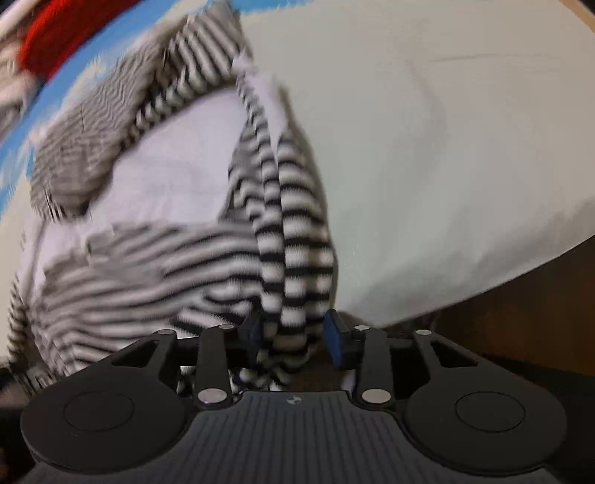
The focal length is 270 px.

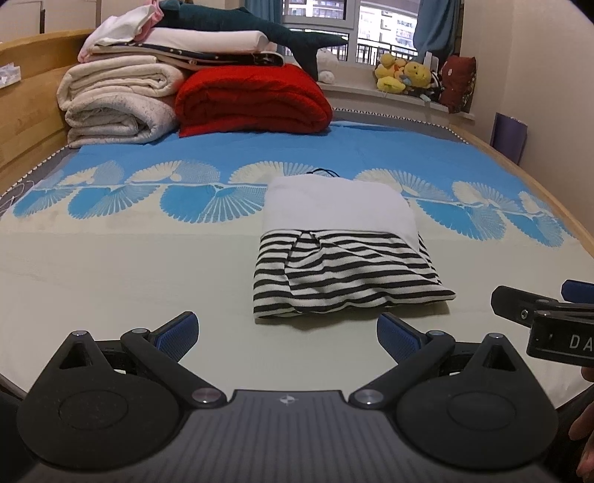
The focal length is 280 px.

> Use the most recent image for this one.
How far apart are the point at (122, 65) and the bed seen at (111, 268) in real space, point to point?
I'd say 923 millimetres.
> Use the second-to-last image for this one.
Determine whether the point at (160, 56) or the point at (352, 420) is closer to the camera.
Closer: the point at (352, 420)
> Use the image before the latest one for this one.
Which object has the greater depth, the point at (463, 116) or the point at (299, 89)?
The point at (299, 89), by depth.
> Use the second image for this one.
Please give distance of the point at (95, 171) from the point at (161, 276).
Estimated: 606 millimetres.
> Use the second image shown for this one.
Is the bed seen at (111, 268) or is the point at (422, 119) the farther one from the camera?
The point at (422, 119).
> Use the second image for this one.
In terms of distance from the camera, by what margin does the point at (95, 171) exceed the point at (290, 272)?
Estimated 360 millimetres.
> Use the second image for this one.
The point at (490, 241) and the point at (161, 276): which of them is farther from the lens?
The point at (490, 241), by depth.
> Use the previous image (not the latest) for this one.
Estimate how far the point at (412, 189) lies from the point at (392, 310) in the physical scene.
It comes to 82 millimetres.
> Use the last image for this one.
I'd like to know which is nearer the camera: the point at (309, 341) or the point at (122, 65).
Pretty sure it's the point at (309, 341).
